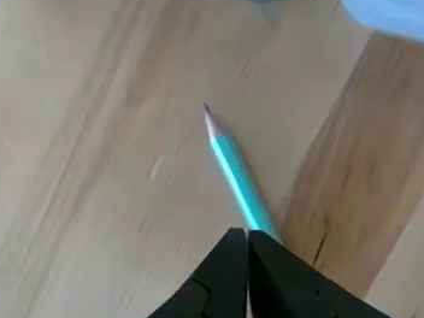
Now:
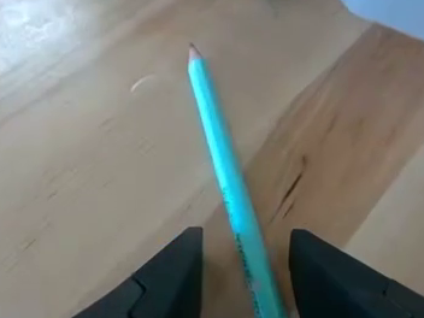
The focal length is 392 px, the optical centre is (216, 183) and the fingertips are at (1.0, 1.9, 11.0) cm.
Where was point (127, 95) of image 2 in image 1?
[151, 186]
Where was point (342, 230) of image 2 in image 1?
[362, 282]
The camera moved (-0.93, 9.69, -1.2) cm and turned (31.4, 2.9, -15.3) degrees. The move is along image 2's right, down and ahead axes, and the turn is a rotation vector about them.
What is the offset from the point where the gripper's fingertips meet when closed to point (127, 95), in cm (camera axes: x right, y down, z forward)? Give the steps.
Match in image 1: (151, 186)
Lens distortion: small
Without the rotation = (151, 186) rotated by (-31.4, -2.9, 15.3) degrees = (87, 399)
Disparity in y = 399 − 95 = 304 px
Pixels from centre = 399 − 183 = 216 px
Depth = (focal length × move down − pixels from centre × move ahead) ÷ disparity = (392 × 9.69 − 216 × (-1.2)) ÷ 304 = (3798.48 − (-259.2)) ÷ 304 = 4057.68 ÷ 304 = 13.3 cm
Right of the camera = (x − centre x) × depth ÷ focal length = (127 − 216) × 13.3 ÷ 392 = -3.0 cm
Down from the camera = (y − centre y) × depth ÷ focal length = (95 − 183) × 13.3 ÷ 392 = -3.0 cm
Offset = (right, down, depth) − fingertips = (-3.0, -3.0, 13.3) − (1.0, 1.9, 11.0) = (-4.0, -4.9, 2.3) cm
Between the fingers? no
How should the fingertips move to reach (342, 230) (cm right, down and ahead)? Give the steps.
Match in image 1: (362, 282)
Lens distortion: small
Without the rotation = (362, 282) rotated by (-31.4, -2.9, 15.3) degrees = (315, 630)
Disparity in y = 630 − 230 = 400 px
Pixels from centre = 630 − 183 = 447 px
Depth = (focal length × move down − pixels from centre × move ahead) ÷ disparity = (392 × 9.69 − 447 × (-1.2)) ÷ 400 = (3798.48 − (-536.4)) ÷ 400 = 4334.88 ÷ 400 = 10.8 cm
Right of the camera = (x − centre x) × depth ÷ focal length = (342 − 216) × 10.8 ÷ 392 = 3.5 cm
Down from the camera = (y − centre y) × depth ÷ focal length = (230 − 183) × 10.8 ÷ 392 = 1.3 cm
Offset = (right, down, depth) − fingertips = (3.5, 1.3, 10.8) − (1.0, 1.9, 11.0) = (2.5, -0.6, -0.2) cm
Between the fingers? maybe
